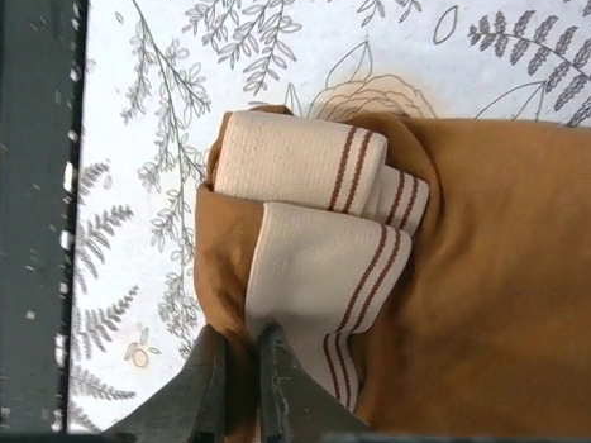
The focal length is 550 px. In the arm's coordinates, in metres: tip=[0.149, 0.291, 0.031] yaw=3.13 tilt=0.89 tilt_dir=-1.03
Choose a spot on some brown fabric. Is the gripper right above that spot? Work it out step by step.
Brown fabric: at (580, 315)
Going straight down, the gripper lands at: (295, 316)
Gap right in the image ≈ 0.077 m
Gap up in the image ≈ 0.011 m
Image right, in the arm's axes = (cos(yaw), sin(yaw)) = (cos(3.13), sin(3.13)) = (-1.000, 0.012)
Image up, in the arm's axes = (-sin(yaw), cos(yaw)) = (-0.012, -1.000)
Move = gap right × image right + gap up × image up = 0.077 × (-1.000, 0.012) + 0.011 × (-0.012, -1.000) = (-0.077, -0.010) m
Target = tip + move = (0.149, 0.291) + (-0.077, -0.010) = (0.072, 0.281) m
Length of the move = √((-0.077)² + (-0.010)²) = 0.078 m
Lined up (within 0.02 m)? 0.078 ≥ 0.02, so no
